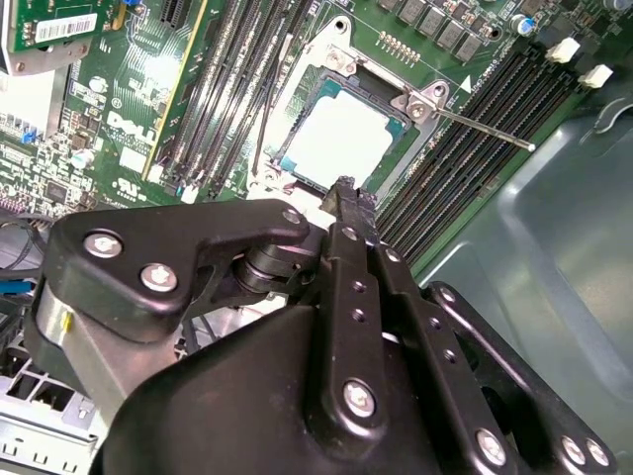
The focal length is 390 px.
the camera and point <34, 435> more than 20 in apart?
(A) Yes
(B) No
B
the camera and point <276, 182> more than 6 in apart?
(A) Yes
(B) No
A
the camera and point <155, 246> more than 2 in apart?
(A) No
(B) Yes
B
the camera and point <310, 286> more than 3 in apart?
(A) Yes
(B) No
A
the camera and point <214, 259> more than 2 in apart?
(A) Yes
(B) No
A
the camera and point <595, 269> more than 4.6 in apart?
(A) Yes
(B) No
A
